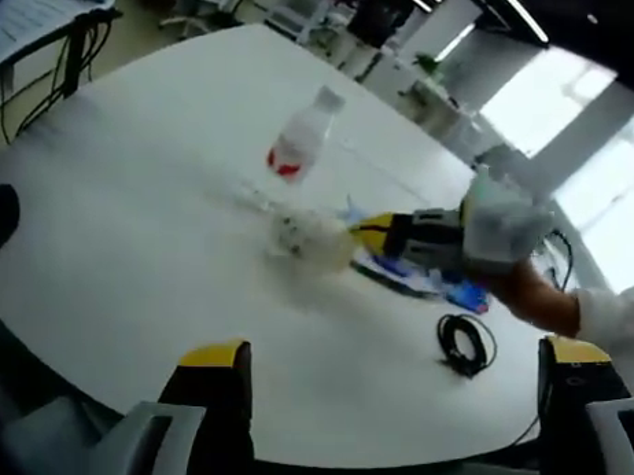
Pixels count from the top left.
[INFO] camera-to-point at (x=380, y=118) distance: 890 mm
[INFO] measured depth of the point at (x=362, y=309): 360 mm
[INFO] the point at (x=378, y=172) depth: 623 mm
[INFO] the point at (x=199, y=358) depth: 94 mm
